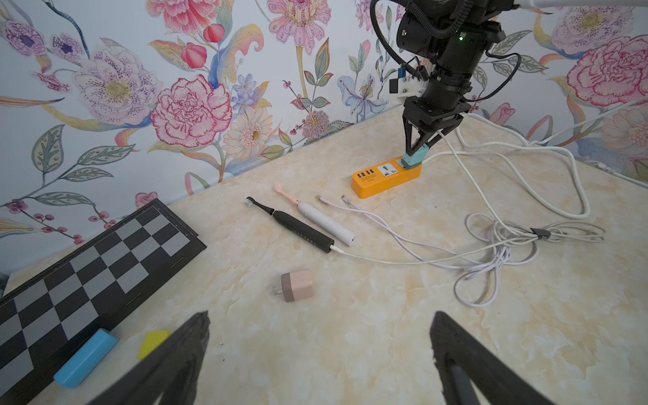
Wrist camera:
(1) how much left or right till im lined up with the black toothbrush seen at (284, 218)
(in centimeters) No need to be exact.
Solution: 7 centimeters to the left.
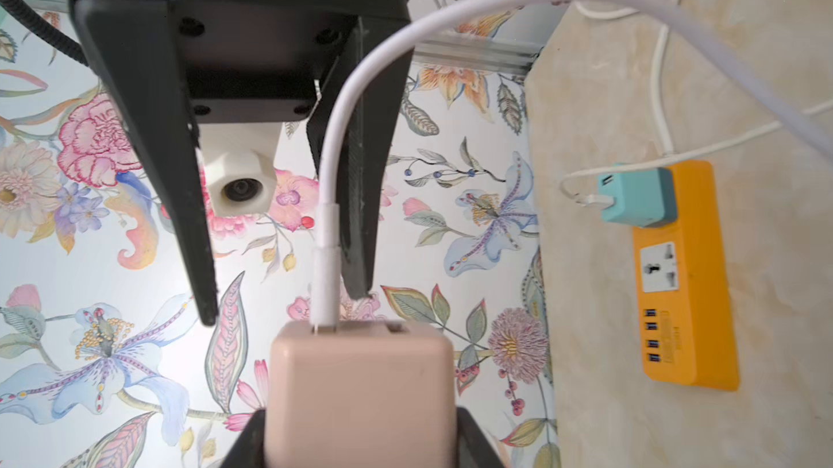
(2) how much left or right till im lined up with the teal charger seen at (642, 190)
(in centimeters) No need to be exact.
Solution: 21 centimeters to the right.
